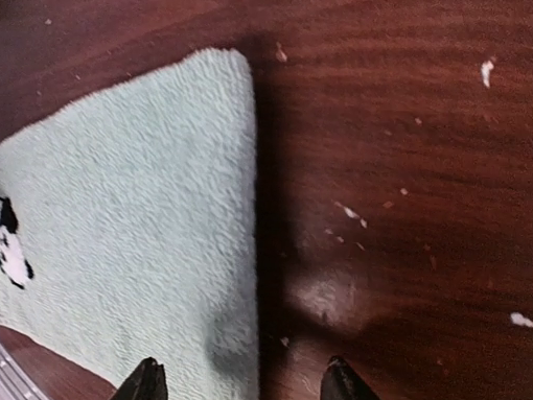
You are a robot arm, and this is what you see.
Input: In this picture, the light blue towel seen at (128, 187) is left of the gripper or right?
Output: Left
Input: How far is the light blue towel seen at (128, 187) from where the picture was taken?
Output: 0.125m
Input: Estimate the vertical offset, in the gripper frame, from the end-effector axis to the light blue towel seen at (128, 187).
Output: 0.036m up
